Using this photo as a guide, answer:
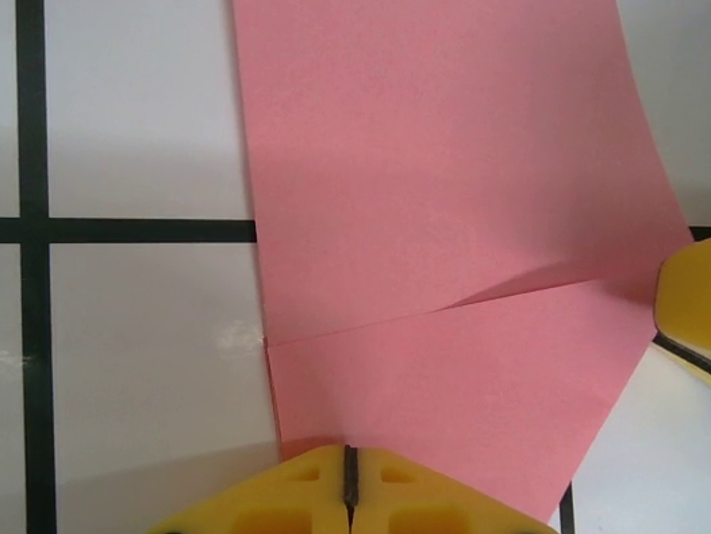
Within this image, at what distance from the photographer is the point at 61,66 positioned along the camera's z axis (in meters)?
0.084

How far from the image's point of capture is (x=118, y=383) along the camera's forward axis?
0.083 meters

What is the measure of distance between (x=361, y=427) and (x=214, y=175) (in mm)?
53

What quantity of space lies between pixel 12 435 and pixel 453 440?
0.249 feet

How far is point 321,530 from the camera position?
2.55 inches

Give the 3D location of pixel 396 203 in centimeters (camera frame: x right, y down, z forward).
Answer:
(0.8, -1.2, 10.5)

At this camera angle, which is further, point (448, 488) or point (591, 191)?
point (591, 191)

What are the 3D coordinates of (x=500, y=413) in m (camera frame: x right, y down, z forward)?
(0.030, 0.030, 0.109)

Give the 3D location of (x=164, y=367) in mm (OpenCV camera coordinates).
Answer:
(-31, 16, 86)

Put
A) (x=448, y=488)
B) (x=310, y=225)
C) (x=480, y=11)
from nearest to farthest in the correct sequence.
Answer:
(x=448, y=488) < (x=310, y=225) < (x=480, y=11)

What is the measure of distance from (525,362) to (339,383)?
4.1 centimetres

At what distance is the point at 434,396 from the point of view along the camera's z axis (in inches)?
4.09

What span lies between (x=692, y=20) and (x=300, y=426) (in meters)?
0.149

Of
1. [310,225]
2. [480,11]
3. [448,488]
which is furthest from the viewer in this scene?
[480,11]

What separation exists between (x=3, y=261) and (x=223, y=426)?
4.3 cm

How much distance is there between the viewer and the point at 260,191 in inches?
3.75

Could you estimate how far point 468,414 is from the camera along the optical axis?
10.6 centimetres

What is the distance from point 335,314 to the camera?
9.8 cm

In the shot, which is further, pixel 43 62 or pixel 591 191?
pixel 591 191

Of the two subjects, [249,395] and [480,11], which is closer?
[249,395]

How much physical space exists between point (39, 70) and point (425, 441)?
0.092 meters

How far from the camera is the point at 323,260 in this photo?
0.323ft

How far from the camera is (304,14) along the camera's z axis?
0.102 m
